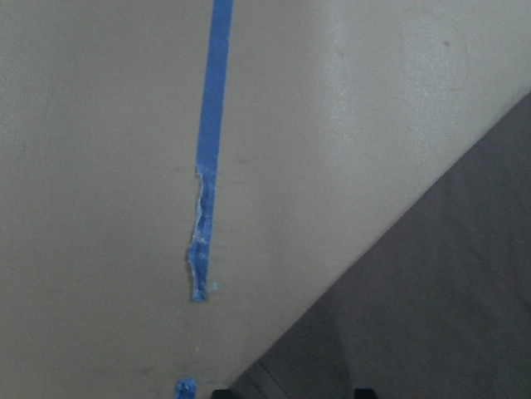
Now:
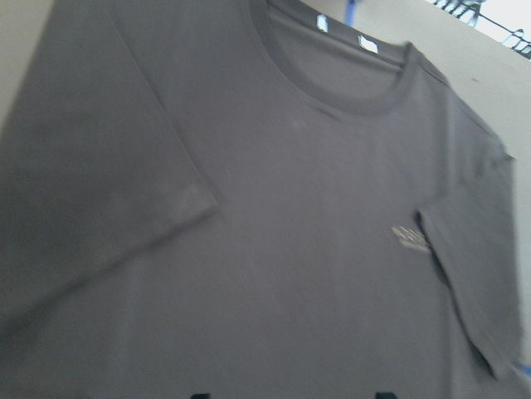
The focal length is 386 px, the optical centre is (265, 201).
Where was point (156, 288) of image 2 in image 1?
out of view
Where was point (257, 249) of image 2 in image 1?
out of view
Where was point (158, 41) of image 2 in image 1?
out of view
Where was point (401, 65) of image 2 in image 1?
out of view
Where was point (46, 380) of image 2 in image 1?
out of view
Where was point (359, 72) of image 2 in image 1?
out of view
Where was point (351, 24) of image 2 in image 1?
out of view
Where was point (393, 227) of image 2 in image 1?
out of view
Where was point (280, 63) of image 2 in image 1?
out of view
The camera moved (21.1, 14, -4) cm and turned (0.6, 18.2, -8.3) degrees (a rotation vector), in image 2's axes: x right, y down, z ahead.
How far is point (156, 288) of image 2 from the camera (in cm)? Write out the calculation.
In image 1: out of view, so can't triangulate
Estimated depth ≈ 25.2 cm
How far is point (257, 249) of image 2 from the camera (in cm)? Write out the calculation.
In image 1: out of view, so can't triangulate
Estimated depth ≈ 29.0 cm
